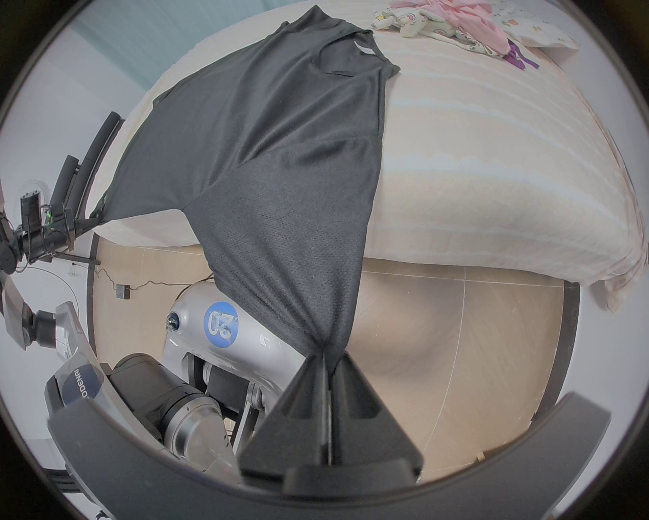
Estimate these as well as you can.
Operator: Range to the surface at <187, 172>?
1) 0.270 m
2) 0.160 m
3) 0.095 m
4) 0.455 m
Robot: 2
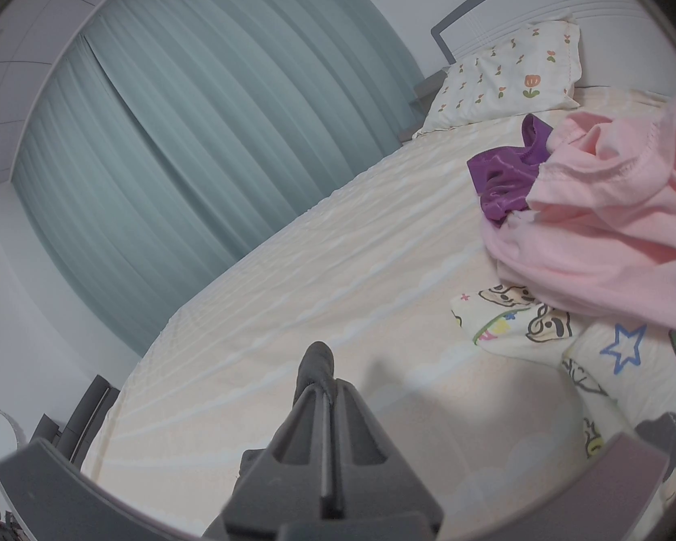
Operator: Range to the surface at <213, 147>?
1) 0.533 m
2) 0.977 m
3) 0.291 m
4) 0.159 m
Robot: 2
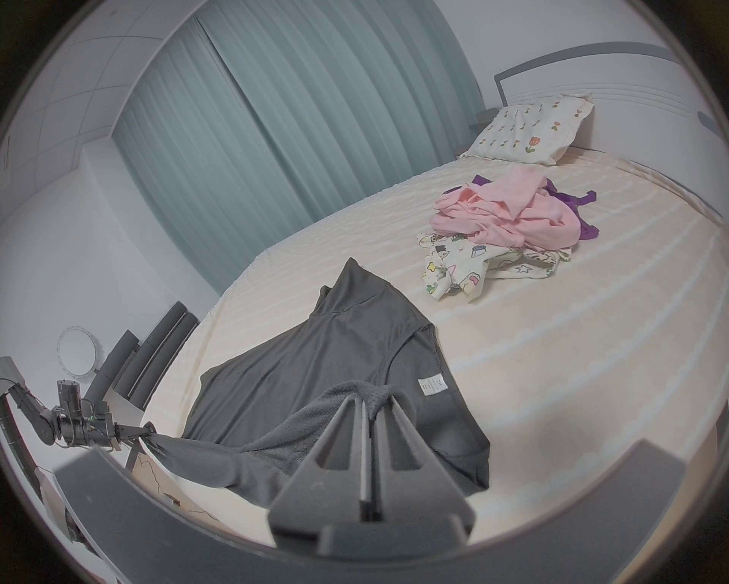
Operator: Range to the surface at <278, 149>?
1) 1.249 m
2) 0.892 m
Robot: 1
